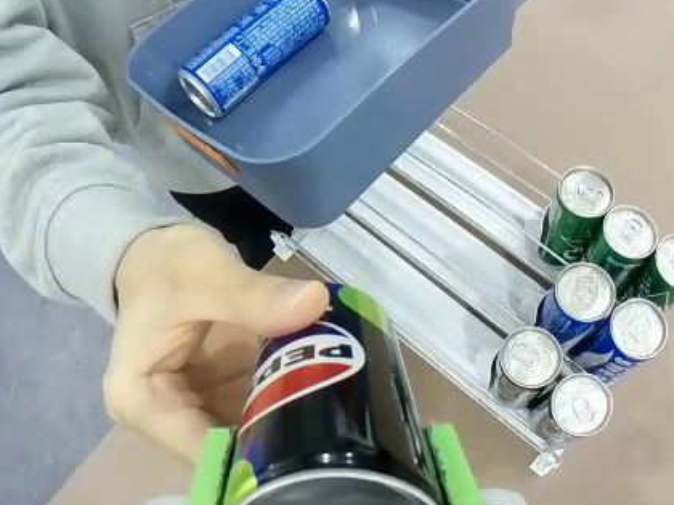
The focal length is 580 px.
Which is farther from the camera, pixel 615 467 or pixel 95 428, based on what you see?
pixel 95 428

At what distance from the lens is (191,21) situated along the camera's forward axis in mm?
432

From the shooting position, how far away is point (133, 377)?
0.208m

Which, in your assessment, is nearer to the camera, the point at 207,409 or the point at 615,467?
the point at 207,409

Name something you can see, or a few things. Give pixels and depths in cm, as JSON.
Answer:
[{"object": "black cylindrical drink can", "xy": [318, 385], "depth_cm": 13.0}]

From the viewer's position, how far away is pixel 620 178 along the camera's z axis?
0.630 m

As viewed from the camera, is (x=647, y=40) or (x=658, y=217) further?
(x=647, y=40)

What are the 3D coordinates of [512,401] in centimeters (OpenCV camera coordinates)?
(16.3, 13.8, 50.8)

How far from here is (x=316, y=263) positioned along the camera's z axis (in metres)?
0.641

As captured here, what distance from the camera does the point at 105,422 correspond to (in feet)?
5.028

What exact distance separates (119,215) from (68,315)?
5.338ft

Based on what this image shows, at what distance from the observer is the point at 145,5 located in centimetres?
45.1

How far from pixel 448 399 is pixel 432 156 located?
28.3 cm

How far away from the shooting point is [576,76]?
69.5cm

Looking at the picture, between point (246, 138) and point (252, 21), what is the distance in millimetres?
99

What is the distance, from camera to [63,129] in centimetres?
32.9

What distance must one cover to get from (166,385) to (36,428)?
5.424 ft

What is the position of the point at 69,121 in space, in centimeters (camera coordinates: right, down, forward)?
(-17.1, -8.5, 33.7)
